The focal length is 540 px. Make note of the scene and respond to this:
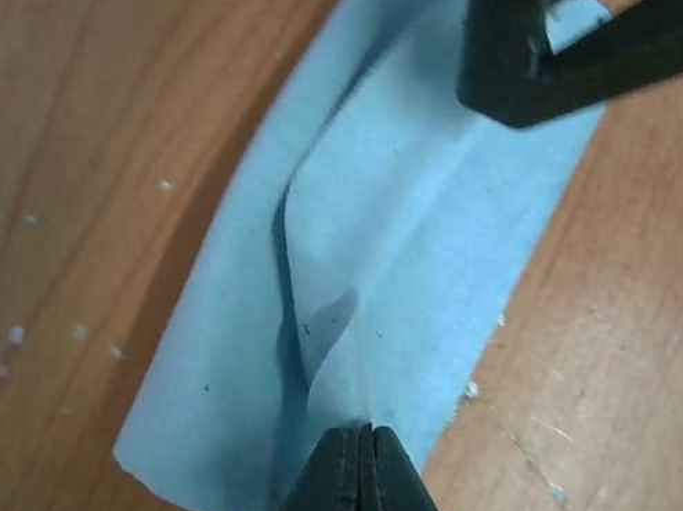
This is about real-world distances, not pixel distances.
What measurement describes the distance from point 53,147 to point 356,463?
0.298ft

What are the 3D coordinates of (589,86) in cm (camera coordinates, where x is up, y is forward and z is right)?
(2.6, 8.3, 3.8)

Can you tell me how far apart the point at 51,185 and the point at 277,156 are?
4.9 cm

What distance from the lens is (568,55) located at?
0.273 feet

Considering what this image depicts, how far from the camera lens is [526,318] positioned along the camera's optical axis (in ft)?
0.39

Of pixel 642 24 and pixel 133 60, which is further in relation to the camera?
pixel 133 60

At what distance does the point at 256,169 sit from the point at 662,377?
10.0 centimetres

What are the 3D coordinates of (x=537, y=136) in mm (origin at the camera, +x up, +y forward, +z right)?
(27, 120, 44)

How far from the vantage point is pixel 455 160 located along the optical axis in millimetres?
115

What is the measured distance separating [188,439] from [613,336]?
93mm

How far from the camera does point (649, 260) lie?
121 millimetres

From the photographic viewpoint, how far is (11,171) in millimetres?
115

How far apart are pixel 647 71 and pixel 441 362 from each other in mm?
66

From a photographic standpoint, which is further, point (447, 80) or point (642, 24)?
point (447, 80)

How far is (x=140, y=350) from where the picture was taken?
11.3cm

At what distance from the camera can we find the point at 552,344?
4.63 inches

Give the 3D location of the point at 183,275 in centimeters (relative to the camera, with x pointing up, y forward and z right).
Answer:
(-0.4, 11.5, -3.3)

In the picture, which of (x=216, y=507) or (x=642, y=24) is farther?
(x=216, y=507)

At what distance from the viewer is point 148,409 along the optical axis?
0.341ft

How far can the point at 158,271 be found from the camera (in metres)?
0.11
